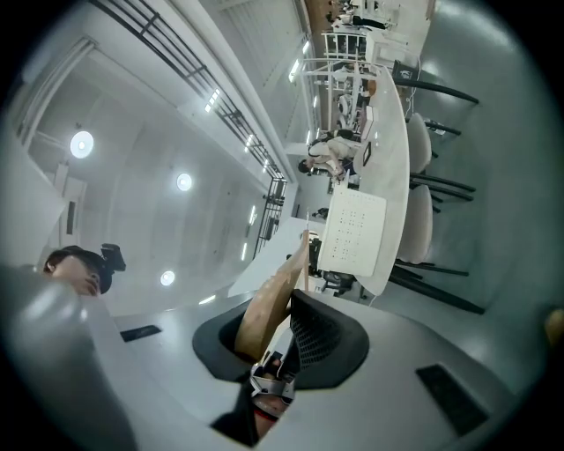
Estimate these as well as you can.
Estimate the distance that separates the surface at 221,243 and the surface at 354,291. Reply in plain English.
About 6.26 meters.
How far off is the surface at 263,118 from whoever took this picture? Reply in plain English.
Its depth is about 2.40 meters.
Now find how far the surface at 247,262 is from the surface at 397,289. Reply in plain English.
Around 8.47 meters, point to point.
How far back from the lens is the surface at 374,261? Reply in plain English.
Roughly 0.43 meters from the viewpoint.
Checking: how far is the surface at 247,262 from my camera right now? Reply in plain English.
The camera is 8.59 meters from the surface at 247,262.
